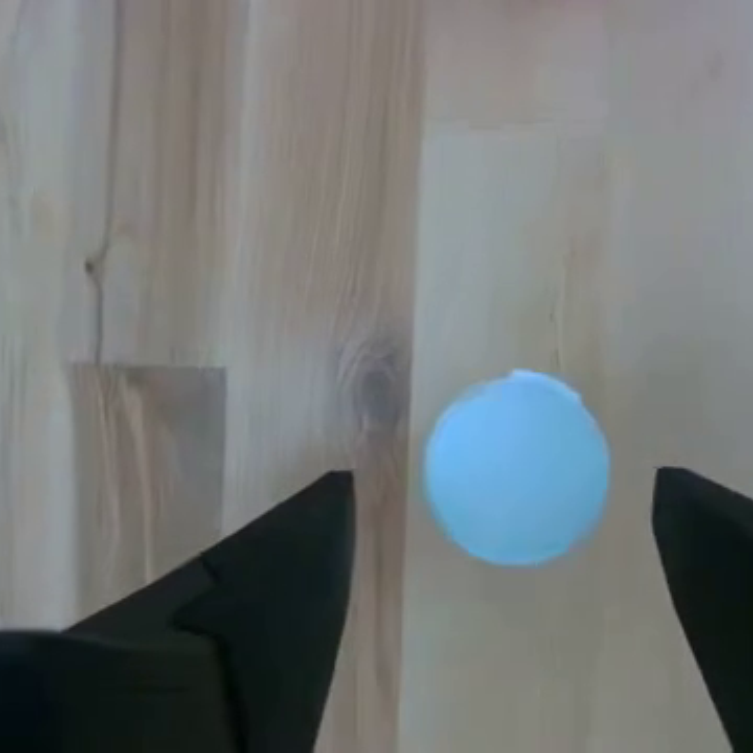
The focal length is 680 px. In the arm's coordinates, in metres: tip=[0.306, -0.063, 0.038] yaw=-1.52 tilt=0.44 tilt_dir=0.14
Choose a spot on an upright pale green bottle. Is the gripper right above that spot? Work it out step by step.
Upright pale green bottle: at (517, 469)
Going straight down, the gripper lands at: (504, 500)
Error right in the image: about 0.001 m
Error up in the image: about 0.006 m
Image right, in the arm's axes = (cos(yaw), sin(yaw)) = (cos(-1.52), sin(-1.52)) = (0.051, -0.999)
Image up, in the arm's axes = (-sin(yaw), cos(yaw)) = (0.999, 0.051)
Move = error right * image right + error up * image up = 0.001 * (0.051, -0.999) + 0.006 * (0.999, 0.051) = (0.006, -0.001) m
New position = tip + move = (0.306, -0.063) + (0.006, -0.001) = (0.312, -0.064) m
Length of the move = sqrt(0.006^2 + (-0.001)^2) = 0.006 m
Lined up (within 0.02 m)? 0.006 < 0.02, so yes
